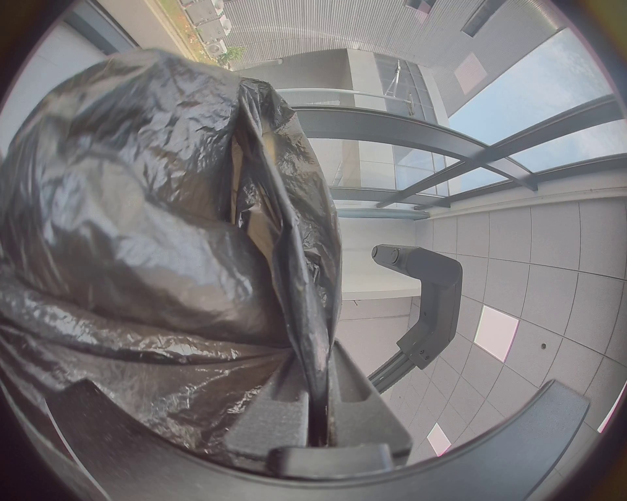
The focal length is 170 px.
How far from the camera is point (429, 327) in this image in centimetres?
22.5

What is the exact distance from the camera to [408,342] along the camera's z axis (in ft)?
0.797

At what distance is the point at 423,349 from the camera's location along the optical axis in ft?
0.736
